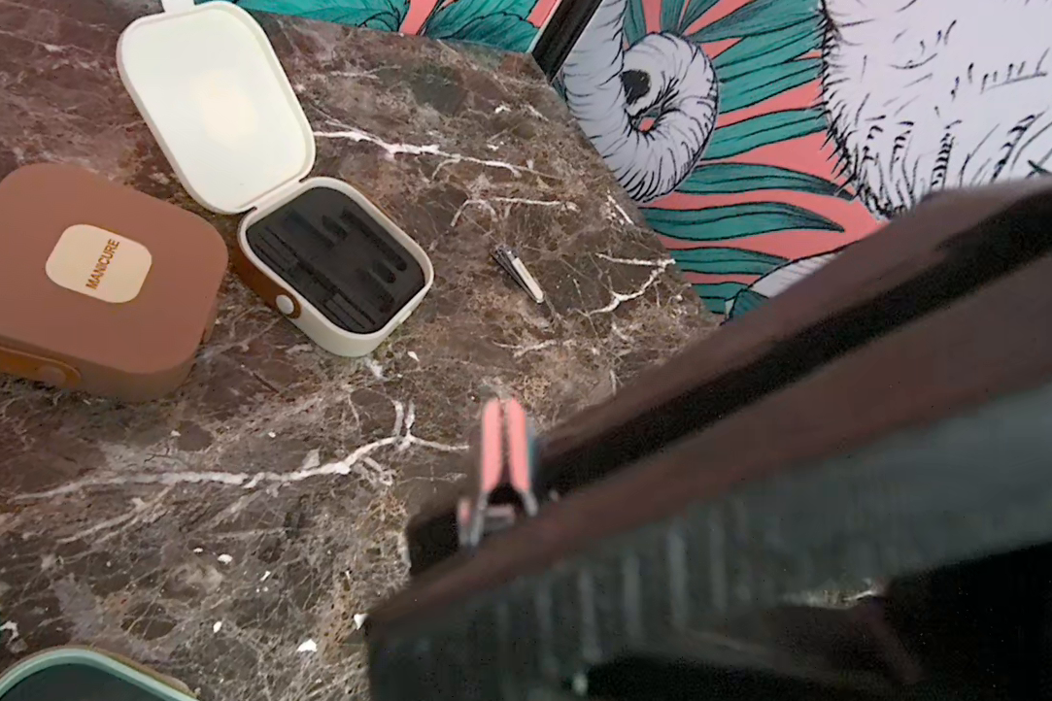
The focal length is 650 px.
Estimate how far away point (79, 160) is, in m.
0.381
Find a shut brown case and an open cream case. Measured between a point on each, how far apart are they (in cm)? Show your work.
Shut brown case: pixel (80, 281), depth ≈ 31.3 cm
Open cream case: pixel (330, 281), depth ≈ 41.5 cm
Offset in the image plane ≈ 9.0 cm
Depth offset = 41.5 - 31.3 = 10.2 cm
Total distance = √(offset in the image plane² + depth offset²) = √(9.0² + 10.2²) = 13.6 cm
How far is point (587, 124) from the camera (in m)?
0.825
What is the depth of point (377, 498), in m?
0.367
